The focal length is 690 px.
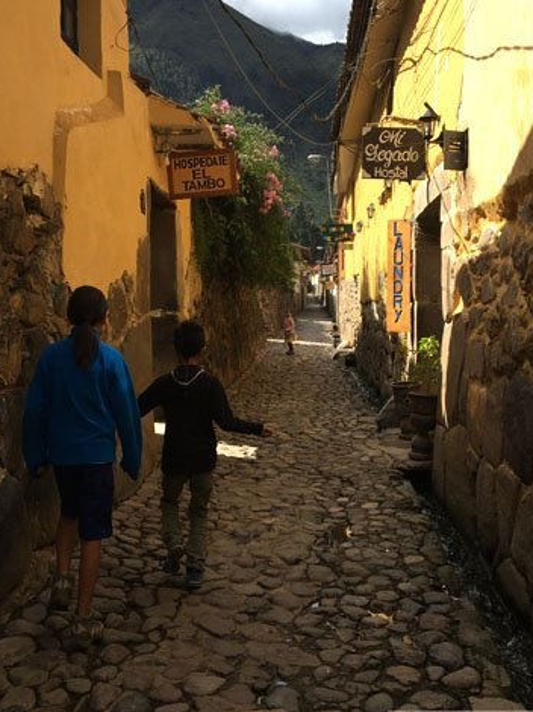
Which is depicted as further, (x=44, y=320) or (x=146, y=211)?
(x=146, y=211)

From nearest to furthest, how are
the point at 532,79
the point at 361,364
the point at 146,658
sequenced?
the point at 146,658 < the point at 532,79 < the point at 361,364

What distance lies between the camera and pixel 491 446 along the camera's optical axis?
161 inches

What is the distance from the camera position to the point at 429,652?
323 cm

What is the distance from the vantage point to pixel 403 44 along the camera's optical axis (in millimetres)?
8789

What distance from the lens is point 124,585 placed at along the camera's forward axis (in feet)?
12.6

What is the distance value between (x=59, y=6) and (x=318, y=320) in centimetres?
3736

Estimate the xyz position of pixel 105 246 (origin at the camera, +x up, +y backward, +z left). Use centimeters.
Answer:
(82, -513, 121)

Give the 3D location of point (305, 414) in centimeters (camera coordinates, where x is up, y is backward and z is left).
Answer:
(-83, -995, -55)

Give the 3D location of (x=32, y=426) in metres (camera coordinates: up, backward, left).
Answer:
(-0.33, -3.21, 1.09)

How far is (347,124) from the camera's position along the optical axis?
46.5 feet

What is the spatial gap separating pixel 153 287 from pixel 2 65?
4808 mm

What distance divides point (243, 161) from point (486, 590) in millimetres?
8337

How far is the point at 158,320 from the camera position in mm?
8416

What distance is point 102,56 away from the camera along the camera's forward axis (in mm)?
5180

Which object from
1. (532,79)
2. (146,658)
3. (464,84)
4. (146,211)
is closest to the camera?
(146,658)

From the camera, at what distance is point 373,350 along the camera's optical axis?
1215 cm

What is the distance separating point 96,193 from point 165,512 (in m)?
2.37

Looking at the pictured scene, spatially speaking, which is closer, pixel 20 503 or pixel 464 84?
pixel 20 503

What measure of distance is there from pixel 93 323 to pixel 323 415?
22.4 ft

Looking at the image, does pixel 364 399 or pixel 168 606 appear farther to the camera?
pixel 364 399

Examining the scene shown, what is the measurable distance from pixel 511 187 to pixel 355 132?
11.5m

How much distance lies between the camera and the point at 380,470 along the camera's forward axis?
6666mm
